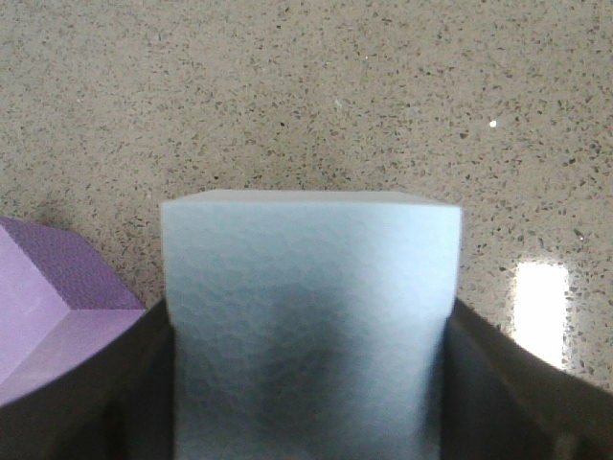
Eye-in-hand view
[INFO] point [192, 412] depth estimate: 10 centimeters.
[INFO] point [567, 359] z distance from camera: 21 centimeters.
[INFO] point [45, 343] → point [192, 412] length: 13 centimeters.
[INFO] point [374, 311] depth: 9 centimeters.
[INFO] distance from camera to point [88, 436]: 6 centimeters.
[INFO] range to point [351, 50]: 26 centimeters.
